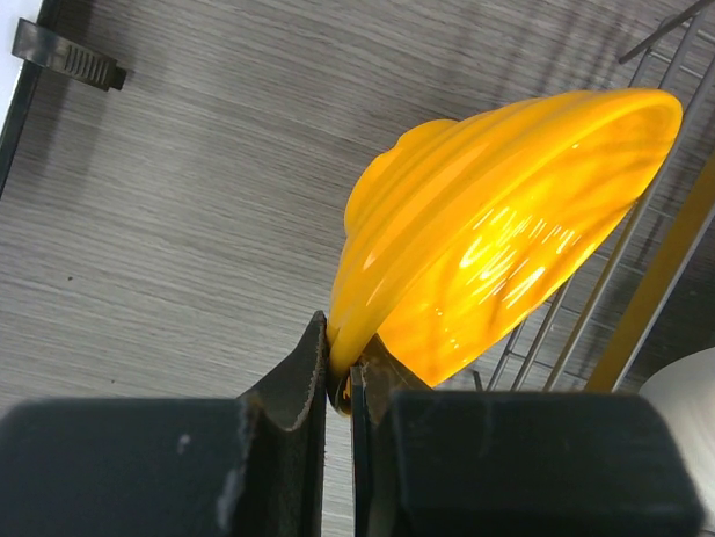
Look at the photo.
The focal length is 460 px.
Compute the depth of the point at x=287, y=435 in camera coordinates. Answer in cm. 4.4 cm
Work out how far the point at x=115, y=147 is from the camera's viewpoint. Answer in cm. 20.8 cm
Depth estimate for the point at x=114, y=7, please. Answer in cm. 19.5 cm
For the point at x=16, y=302 and the point at x=192, y=496, which is farther from the camera? the point at x=16, y=302
Give me the depth of the point at x=53, y=143. Answer in cm. 20.5 cm
